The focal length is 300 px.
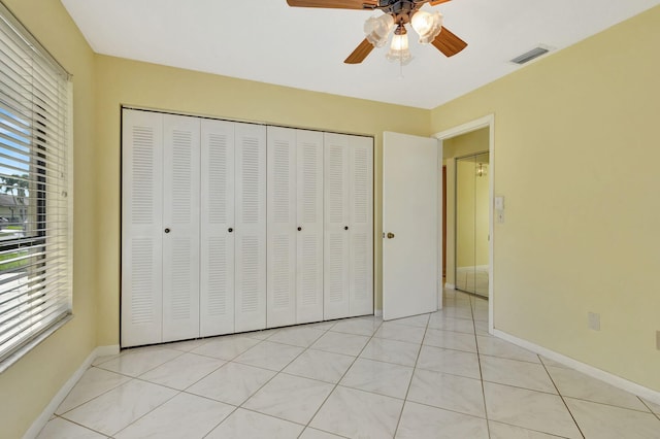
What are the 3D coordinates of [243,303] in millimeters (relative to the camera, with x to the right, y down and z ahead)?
(-819, 799, 2896)

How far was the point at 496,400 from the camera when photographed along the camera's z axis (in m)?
1.87

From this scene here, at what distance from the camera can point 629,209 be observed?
198cm

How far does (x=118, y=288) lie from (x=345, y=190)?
2253 mm

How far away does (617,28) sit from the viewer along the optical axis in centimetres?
203

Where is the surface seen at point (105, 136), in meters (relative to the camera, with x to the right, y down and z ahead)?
(-1.80, -0.67, 2.45)

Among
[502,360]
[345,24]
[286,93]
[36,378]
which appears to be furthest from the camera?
[286,93]

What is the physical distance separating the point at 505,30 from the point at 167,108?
267 centimetres

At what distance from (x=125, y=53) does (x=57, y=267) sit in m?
1.72

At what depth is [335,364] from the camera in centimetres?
234

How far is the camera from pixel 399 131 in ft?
11.7

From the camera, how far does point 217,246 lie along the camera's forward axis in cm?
279

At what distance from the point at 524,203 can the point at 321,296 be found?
2.10 metres

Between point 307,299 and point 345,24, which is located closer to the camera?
point 345,24

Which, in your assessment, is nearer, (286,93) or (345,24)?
(345,24)

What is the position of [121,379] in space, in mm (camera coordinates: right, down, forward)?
(-1446, 1110, 2109)

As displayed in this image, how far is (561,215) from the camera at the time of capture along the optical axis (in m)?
2.37

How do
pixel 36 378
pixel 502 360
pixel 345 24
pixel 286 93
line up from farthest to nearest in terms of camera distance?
pixel 286 93 → pixel 502 360 → pixel 345 24 → pixel 36 378

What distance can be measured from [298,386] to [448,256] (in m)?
3.44

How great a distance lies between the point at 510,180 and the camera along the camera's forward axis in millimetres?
2783

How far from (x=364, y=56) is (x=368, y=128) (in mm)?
1544

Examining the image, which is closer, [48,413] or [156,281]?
[48,413]

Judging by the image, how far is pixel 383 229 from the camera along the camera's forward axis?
3326 millimetres
